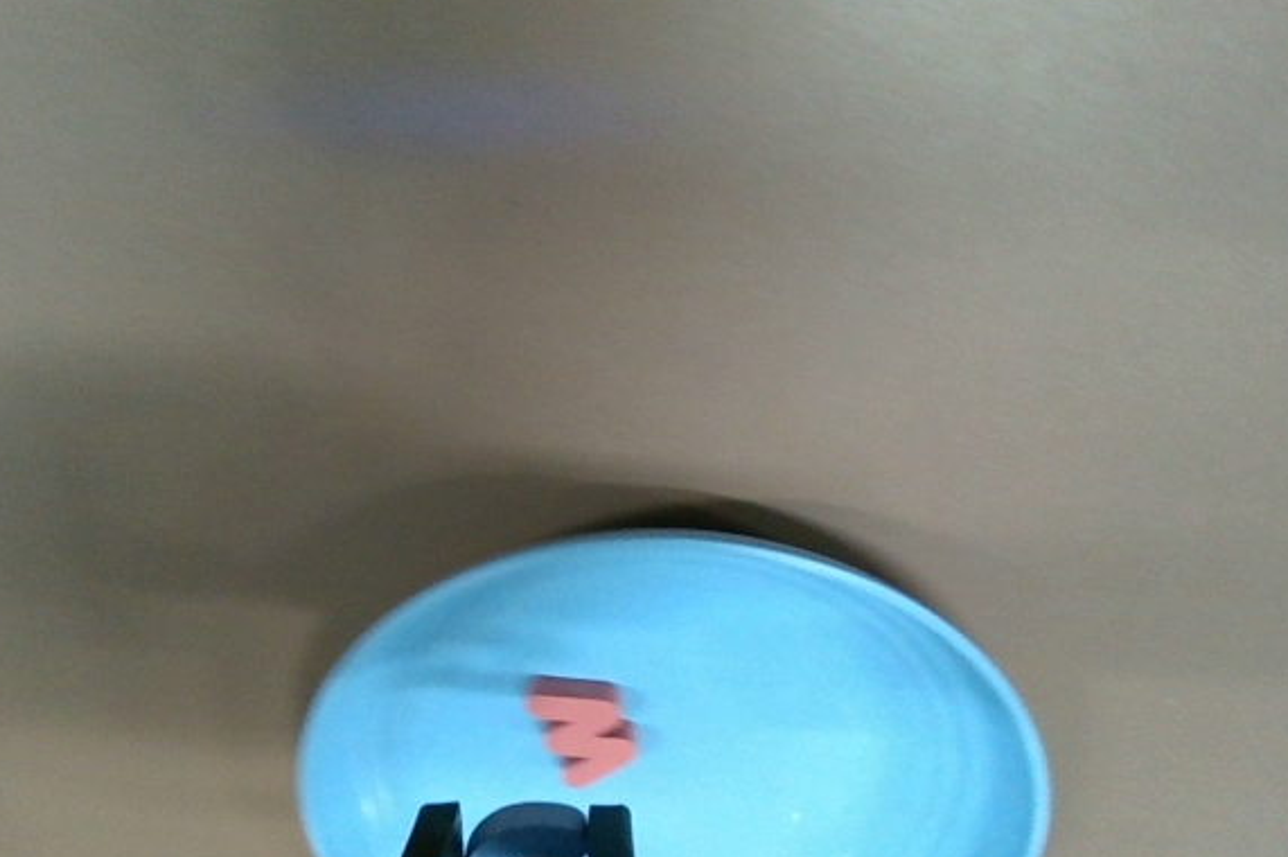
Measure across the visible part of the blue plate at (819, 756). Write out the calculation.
True size ≈ 18.0 cm
Opposite edges: (326, 682), (1048, 792)
Size in pixels = √((1048 - 326)² + (792 - 682)²) = 730 px
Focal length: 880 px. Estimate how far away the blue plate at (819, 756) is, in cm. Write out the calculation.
Depth = focal length · true size / size in pixels = 880 · 18.0 / 730 = 21.7 cm
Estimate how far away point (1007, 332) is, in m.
0.180
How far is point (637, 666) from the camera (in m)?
0.227
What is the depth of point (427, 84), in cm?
16.5
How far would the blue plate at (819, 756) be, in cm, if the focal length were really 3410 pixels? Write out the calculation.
Depth = focal length · true size / size in pixels = 3410 · 18.0 / 730 = 84.1 cm
